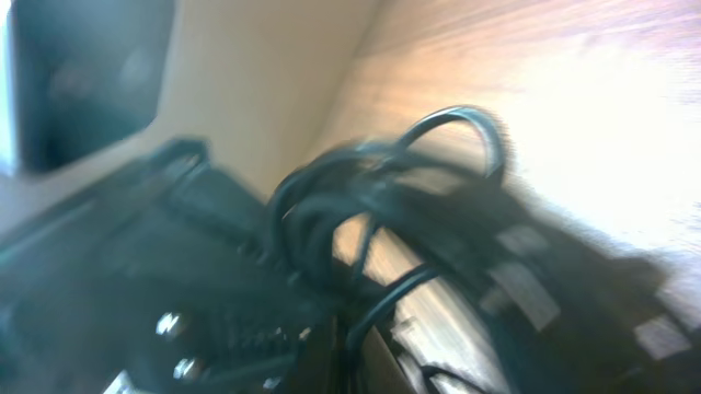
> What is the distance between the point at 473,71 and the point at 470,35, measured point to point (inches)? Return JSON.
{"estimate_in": 2.6}
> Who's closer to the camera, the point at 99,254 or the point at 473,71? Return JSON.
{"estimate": "point at 99,254"}
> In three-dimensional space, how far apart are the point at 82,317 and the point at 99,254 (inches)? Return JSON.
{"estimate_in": 0.6}
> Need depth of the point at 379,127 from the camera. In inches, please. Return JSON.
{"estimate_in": 21.7}
